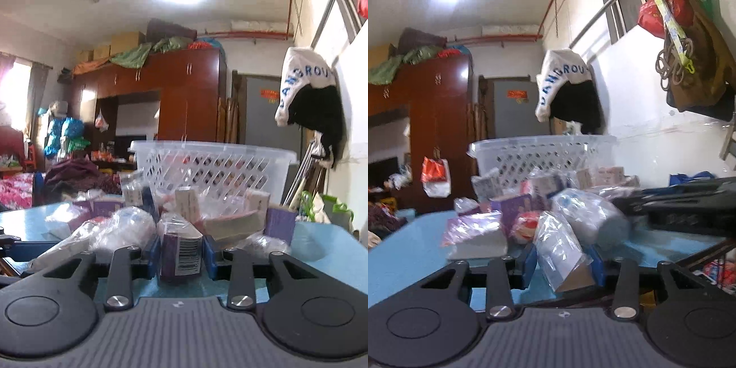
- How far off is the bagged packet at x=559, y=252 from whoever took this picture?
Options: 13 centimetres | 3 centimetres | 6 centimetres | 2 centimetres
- 13 centimetres
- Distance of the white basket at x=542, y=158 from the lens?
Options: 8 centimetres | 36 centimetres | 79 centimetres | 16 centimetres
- 36 centimetres
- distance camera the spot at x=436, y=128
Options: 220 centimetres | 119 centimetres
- 220 centimetres
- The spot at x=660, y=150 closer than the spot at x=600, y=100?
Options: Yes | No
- Yes
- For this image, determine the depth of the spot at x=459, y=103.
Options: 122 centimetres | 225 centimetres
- 225 centimetres
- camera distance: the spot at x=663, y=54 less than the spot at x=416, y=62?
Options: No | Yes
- Yes
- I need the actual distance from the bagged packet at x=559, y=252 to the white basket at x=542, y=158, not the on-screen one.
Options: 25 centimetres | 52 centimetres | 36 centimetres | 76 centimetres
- 25 centimetres
